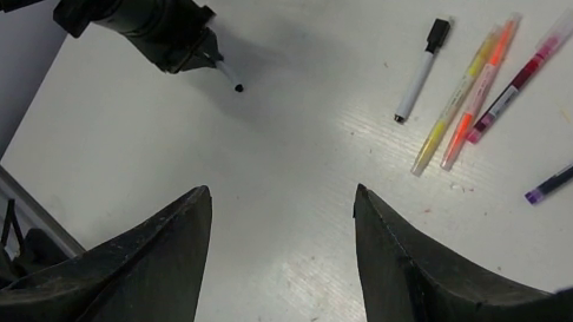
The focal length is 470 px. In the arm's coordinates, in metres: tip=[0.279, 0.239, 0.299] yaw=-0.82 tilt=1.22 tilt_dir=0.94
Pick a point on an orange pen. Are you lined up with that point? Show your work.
Orange pen: pixel (491, 70)
Going straight down, the gripper lands at: (446, 251)
Gap right in the image ≈ 0.054 m
Gap up in the image ≈ 0.153 m
Image right, in the arm's axes = (cos(yaw), sin(yaw)) = (cos(-0.82), sin(-0.82)) = (0.682, -0.731)
Image up, in the arm's axes = (-sin(yaw), cos(yaw)) = (0.731, 0.682)
Move = gap right × image right + gap up × image up = 0.054 × (0.682, -0.731) + 0.153 × (0.731, 0.682) = (0.149, 0.065) m
Goal = tip + move = (0.279, 0.239) + (0.149, 0.065) = (0.428, 0.304) m
Distance to move = √(0.149² + 0.065²) = 0.163 m
Lined up (within 0.02 m)? 0.163 ≥ 0.02, so no
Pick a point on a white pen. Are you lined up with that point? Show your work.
White pen: pixel (441, 28)
Going straight down, the gripper lands at: (446, 251)
Gap right in the image ≈ 0.016 m
Gap up in the image ≈ 0.202 m
Image right, in the arm's axes = (cos(yaw), sin(yaw)) = (cos(-0.82), sin(-0.82)) = (0.682, -0.731)
Image up, in the arm's axes = (-sin(yaw), cos(yaw)) = (0.731, 0.682)
Move = gap right × image right + gap up × image up = 0.016 × (0.682, -0.731) + 0.202 × (0.731, 0.682) = (0.159, 0.126) m
Goal = tip + move = (0.279, 0.239) + (0.159, 0.126) = (0.438, 0.365) m
Distance to move = √(0.159² + 0.126²) = 0.203 m
Lined up (within 0.02 m)? 0.203 ≥ 0.02, so no
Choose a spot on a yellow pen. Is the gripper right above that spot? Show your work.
Yellow pen: pixel (435, 137)
Going straight down, the gripper lands at: (446, 251)
Gap right in the image ≈ 0.001 m
Gap up in the image ≈ 0.099 m
Image right, in the arm's axes = (cos(yaw), sin(yaw)) = (cos(-0.82), sin(-0.82)) = (0.682, -0.731)
Image up, in the arm's axes = (-sin(yaw), cos(yaw)) = (0.731, 0.682)
Move = gap right × image right + gap up × image up = 0.001 × (0.682, -0.731) + 0.099 × (0.731, 0.682) = (0.073, 0.067) m
Goal = tip + move = (0.279, 0.239) + (0.073, 0.067) = (0.352, 0.306) m
Distance to move = √(0.073² + 0.067²) = 0.099 m
Lined up (within 0.02 m)? 0.099 ≥ 0.02, so no
